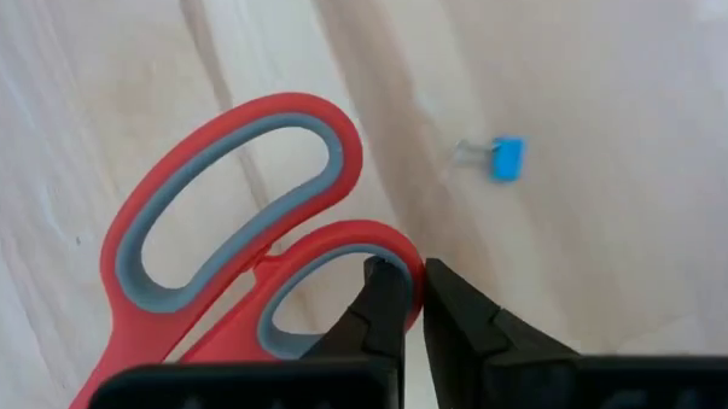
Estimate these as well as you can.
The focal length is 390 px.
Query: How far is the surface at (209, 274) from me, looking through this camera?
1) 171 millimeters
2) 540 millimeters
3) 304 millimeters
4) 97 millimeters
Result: 4
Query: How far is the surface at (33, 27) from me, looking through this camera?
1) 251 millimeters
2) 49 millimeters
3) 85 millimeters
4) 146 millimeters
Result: 4
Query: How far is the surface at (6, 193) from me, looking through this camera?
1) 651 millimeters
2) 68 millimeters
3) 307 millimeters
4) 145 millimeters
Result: 4
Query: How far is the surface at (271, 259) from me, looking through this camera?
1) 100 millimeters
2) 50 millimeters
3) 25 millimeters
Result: 1
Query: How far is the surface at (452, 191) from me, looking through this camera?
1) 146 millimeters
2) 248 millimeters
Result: 1
